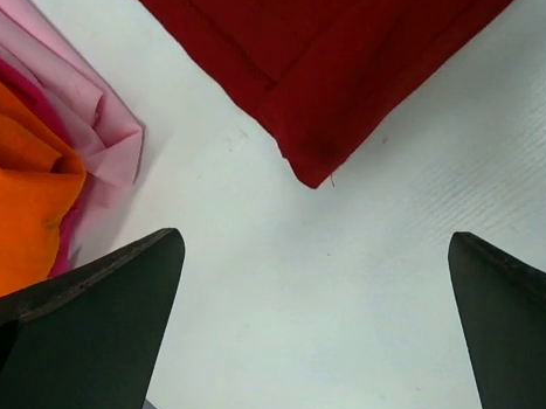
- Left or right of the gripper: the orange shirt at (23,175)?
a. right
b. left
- b. left
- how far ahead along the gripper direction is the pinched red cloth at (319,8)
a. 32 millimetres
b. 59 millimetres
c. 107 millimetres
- c. 107 millimetres
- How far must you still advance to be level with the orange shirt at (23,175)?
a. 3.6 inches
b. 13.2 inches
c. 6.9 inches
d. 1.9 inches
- d. 1.9 inches
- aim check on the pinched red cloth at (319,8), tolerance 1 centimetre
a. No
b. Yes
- a. No
